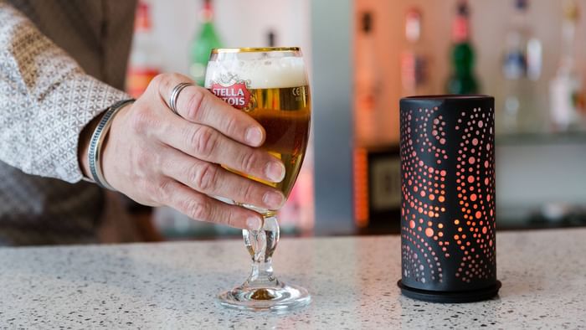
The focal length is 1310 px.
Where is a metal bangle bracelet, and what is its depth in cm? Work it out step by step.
Position in the image: (99, 142)
Edge pixels: (94, 180), (115, 103)
Apparent size = sqrt((115 - 94)^2 + (180 - 103)^2) = 80 px
True size ≈ 6.7 cm
Depth = focal length * true size / apparent size = 1310 * 6.7 / 80 = 109.7 cm
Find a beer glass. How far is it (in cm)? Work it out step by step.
Position in the image: (285, 141)
Edge pixels: (265, 48), (268, 309)
Apparent size = sqrt((268 - 265)^2 + (309 - 48)^2) = 261 px
True size ≈ 19.4 cm
Depth = focal length * true size / apparent size = 1310 * 19.4 / 261 = 97.4 cm
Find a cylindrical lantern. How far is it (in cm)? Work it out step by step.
Position in the image: (449, 198)
Edge pixels: (447, 95), (449, 301)
Apparent size = sqrt((449 - 447)^2 + (301 - 95)^2) = 206 px
True size ≈ 15.4 cm
Depth = focal length * true size / apparent size = 1310 * 15.4 / 206 = 97.9 cm
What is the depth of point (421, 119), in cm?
97.4
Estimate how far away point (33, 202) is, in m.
1.485
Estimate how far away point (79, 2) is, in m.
1.540
